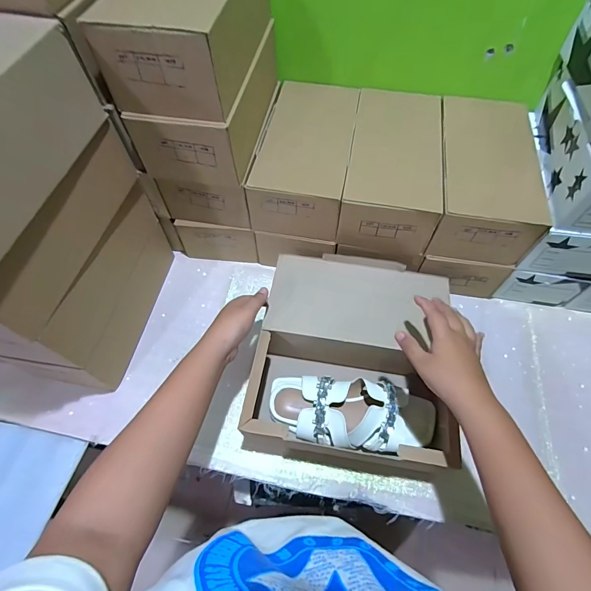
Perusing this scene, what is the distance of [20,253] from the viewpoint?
349 millimetres

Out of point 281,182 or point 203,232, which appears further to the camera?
point 203,232

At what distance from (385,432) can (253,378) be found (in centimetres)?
19.1

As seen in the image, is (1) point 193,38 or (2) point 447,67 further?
(2) point 447,67

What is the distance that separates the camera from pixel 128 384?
573mm

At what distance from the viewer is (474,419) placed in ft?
1.143

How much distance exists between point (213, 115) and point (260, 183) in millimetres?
120

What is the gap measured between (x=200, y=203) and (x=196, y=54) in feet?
0.750

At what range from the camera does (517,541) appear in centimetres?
30.1

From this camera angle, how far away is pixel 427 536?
106.0 cm

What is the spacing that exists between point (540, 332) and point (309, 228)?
427 mm

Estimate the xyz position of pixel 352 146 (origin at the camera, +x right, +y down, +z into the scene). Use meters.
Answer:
(0.088, -0.229, 0.548)

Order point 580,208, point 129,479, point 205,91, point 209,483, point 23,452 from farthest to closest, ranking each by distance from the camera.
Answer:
1. point 209,483
2. point 23,452
3. point 580,208
4. point 205,91
5. point 129,479

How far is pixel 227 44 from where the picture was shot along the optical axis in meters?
0.389

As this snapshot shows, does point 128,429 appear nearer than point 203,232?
Yes

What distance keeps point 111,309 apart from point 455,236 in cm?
51.5

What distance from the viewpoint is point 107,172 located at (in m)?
0.454

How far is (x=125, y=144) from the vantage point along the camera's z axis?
48.0cm

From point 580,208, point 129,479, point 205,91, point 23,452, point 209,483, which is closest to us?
point 129,479

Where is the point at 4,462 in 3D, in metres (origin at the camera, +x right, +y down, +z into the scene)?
(-0.419, 0.241, 0.512)

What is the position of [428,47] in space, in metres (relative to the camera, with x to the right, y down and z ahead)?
(0.202, -0.377, 0.540)

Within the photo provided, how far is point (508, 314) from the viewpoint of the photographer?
24.29 inches

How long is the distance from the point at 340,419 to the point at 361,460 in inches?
2.94
